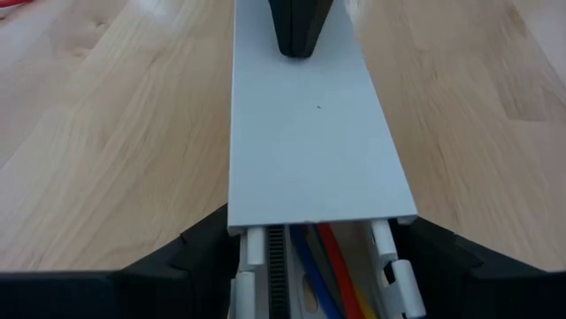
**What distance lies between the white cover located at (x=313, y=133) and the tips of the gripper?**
3.4cm.

